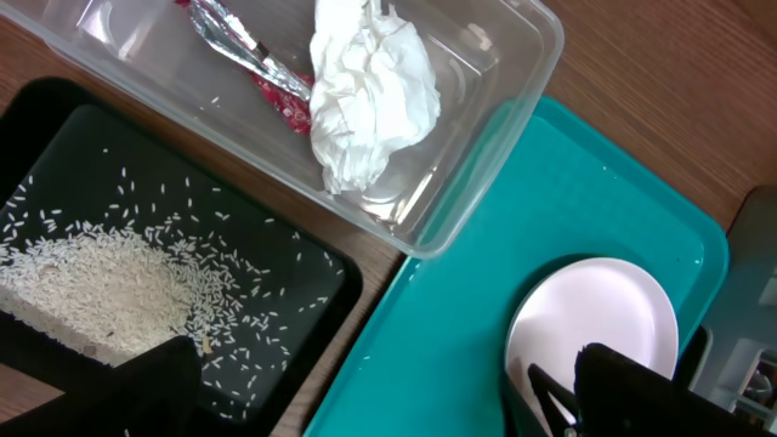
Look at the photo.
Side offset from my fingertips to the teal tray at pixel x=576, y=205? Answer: Right 18.2cm.
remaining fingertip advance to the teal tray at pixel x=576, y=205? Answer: 28.2cm.
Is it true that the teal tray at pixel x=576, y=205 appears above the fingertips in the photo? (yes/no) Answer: Yes.
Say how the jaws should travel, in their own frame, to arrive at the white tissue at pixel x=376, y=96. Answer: Left 1.0cm, then up 2.6cm, then forward 23.3cm.
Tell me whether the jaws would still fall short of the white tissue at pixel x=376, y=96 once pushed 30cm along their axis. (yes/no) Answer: No.
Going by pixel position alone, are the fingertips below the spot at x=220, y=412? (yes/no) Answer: No.
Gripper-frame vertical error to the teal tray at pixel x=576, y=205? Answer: Down 8.4cm.
